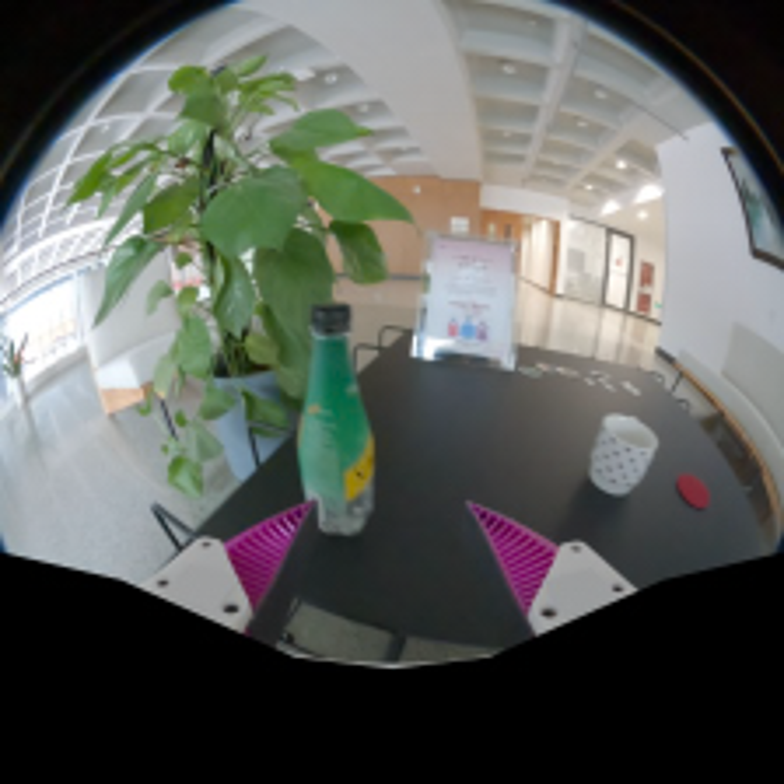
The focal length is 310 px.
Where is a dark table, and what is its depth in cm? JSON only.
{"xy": [456, 474], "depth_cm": 36.3}
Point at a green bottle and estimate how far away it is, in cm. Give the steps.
Pixel: (337, 428)
Endpoints: (302, 420), (365, 420)
Span in pixels = 365 - 302 = 63 px
Physical span: about 4.9 cm
Depth = focal length * physical span / span in pixels = 310 * 4.9 / 63 = 24.1 cm
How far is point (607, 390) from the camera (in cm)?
63.2
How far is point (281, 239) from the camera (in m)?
0.325
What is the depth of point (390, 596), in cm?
21.1
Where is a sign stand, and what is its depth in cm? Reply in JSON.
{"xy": [467, 302], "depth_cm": 71.6}
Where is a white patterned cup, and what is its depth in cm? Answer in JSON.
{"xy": [621, 453], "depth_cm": 28.7}
